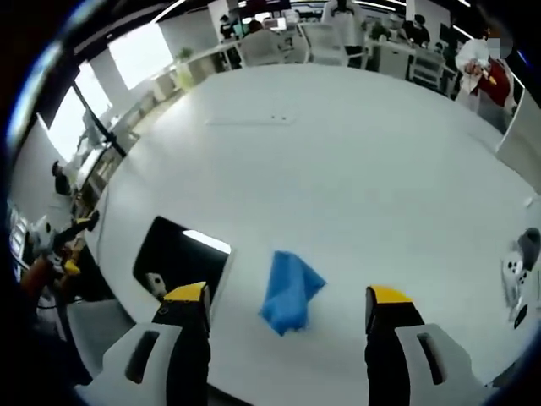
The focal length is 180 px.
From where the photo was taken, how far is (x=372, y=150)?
0.35 metres

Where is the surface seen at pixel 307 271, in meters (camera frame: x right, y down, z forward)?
(0.040, 0.092, 0.238)

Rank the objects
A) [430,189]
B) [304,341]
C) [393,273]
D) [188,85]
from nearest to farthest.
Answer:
[304,341], [393,273], [430,189], [188,85]

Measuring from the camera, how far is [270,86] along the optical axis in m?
0.60

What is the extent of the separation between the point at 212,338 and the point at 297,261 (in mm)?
190

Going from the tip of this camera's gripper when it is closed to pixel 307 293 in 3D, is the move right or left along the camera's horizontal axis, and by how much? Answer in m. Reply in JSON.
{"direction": "right", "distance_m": 0.029}

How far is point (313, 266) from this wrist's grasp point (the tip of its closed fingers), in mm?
138

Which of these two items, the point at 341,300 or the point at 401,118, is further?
the point at 401,118

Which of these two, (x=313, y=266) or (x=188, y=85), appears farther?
(x=188, y=85)

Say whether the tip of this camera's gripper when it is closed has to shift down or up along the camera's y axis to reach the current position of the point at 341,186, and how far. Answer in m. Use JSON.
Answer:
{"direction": "up", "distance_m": 0.093}

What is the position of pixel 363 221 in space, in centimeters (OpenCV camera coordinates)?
(14.3, 2.4, 27.6)

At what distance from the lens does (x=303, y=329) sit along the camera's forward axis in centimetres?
20.9

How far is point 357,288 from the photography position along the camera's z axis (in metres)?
0.23

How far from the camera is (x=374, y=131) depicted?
1.259 feet

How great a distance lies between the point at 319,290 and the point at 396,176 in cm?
27.0

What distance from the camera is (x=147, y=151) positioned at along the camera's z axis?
53.4cm

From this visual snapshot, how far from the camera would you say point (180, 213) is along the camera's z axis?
34.5 cm

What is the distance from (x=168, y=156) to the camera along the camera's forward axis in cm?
47.0

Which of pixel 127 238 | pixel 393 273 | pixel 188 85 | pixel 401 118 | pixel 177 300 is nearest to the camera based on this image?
pixel 177 300

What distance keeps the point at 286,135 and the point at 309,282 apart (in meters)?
0.33

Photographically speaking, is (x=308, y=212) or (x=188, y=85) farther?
(x=188, y=85)

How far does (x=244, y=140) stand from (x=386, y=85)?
673 mm

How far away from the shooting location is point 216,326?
0.22 metres

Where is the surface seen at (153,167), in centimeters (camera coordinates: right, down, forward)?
(-40.7, -12.9, 46.5)

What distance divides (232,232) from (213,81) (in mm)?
985

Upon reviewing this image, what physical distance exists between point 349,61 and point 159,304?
1995 millimetres

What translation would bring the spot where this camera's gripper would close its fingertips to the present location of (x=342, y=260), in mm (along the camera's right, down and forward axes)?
(86, 26, 124)
